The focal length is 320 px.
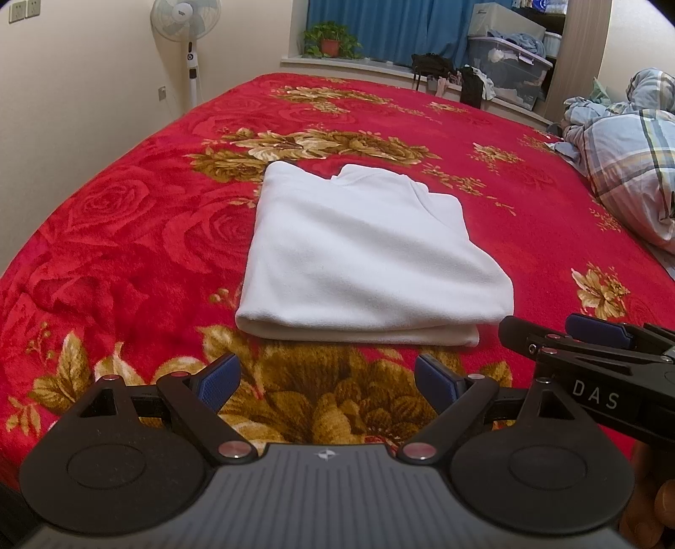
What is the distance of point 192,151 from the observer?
532mm

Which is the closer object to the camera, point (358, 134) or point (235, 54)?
point (358, 134)

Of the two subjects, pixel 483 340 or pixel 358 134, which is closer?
pixel 483 340

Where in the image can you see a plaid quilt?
(625, 165)

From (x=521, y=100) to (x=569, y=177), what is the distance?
54.62 inches

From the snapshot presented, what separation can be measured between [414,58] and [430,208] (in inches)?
86.13

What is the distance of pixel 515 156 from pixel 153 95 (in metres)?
2.002

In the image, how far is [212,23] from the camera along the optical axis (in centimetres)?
129.2

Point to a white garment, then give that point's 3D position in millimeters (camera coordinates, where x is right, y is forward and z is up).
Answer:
[363,254], at (31, 287, 26)

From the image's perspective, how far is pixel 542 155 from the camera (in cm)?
99.2

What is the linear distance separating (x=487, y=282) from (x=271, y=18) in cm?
213.7

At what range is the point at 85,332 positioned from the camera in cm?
23.6

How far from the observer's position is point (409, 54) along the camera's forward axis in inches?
80.01

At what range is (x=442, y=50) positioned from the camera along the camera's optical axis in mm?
1981

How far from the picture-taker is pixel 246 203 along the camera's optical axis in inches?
16.18

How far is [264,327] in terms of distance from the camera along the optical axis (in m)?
0.253

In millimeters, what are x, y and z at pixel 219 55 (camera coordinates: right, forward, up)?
(-734, 1589, 1507)

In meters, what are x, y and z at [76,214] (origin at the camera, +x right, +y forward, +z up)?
(-0.398, 0.367, 0.107)

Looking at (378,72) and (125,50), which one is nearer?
(125,50)

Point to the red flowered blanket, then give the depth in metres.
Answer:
[127, 237], 0.335 metres
